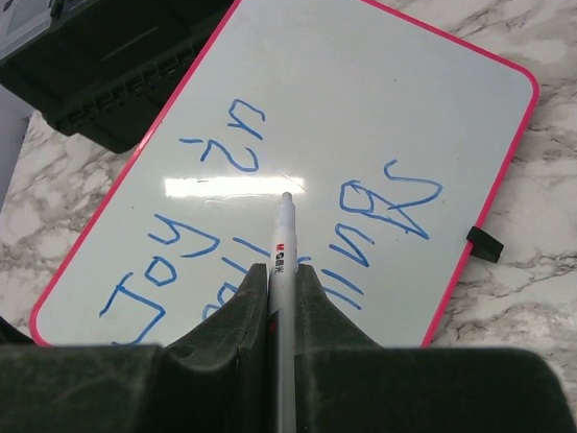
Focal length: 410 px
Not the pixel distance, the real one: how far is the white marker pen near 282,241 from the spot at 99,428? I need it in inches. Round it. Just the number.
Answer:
5
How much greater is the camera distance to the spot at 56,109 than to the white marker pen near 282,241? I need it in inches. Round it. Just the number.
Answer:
17
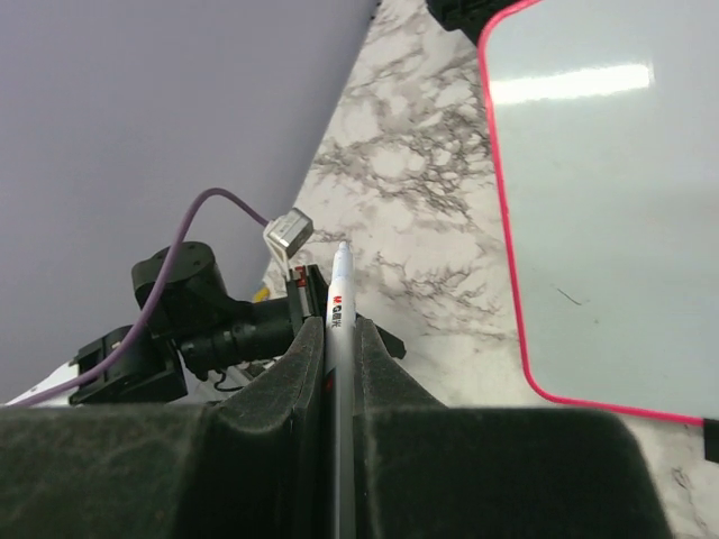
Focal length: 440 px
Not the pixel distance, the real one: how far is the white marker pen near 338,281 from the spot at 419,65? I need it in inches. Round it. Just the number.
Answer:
23
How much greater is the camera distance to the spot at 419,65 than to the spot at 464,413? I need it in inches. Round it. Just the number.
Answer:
25
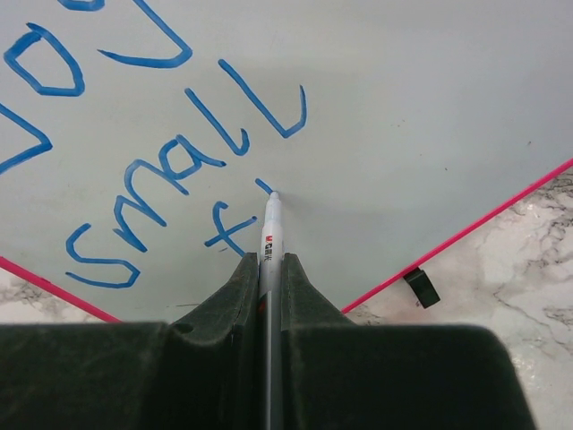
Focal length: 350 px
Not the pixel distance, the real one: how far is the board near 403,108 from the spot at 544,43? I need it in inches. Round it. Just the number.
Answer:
3
